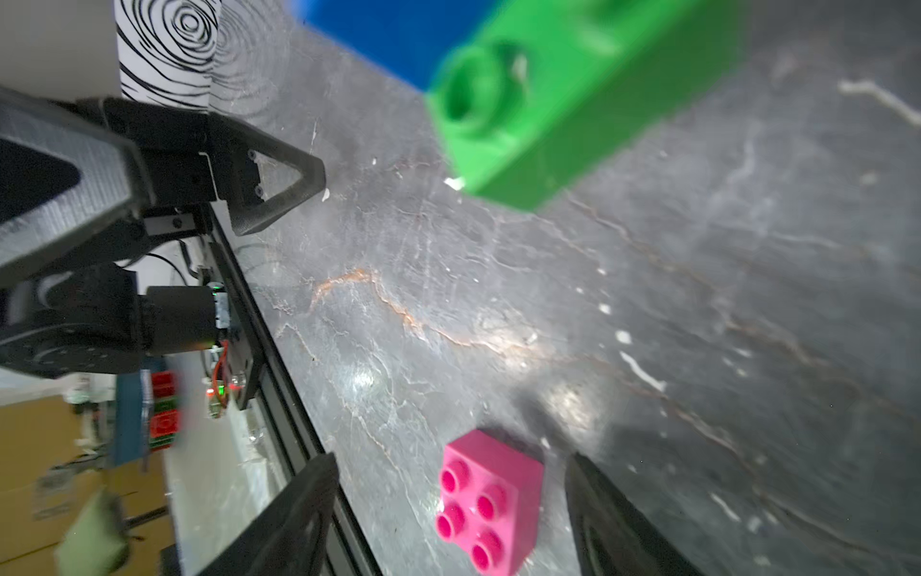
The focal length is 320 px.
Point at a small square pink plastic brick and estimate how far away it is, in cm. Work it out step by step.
Location: (490, 478)
Edge pixels: (442, 499), (539, 508)
Size in the image = √((539 − 442)² + (508 − 499)²) = 97 px
Real size ≈ 3.5 cm
Depth = focal length × real size ÷ size in the image = 320 × 3.5 ÷ 97 = 11.5 cm
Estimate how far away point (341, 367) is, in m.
0.206
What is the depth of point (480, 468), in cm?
11.1
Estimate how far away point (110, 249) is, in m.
0.146
